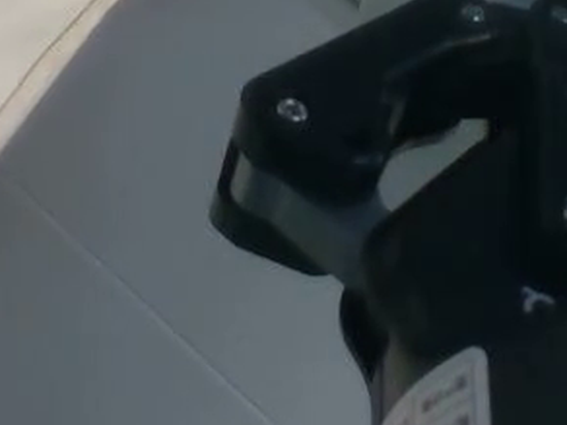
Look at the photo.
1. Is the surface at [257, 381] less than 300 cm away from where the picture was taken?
yes
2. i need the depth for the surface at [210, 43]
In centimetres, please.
roughly 136 cm
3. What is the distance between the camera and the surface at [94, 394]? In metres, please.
roughly 1.41 m
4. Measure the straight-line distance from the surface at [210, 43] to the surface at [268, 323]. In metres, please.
roughly 0.33 m
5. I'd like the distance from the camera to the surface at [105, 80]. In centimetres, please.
roughly 141 cm
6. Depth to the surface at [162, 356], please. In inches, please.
roughly 54 in
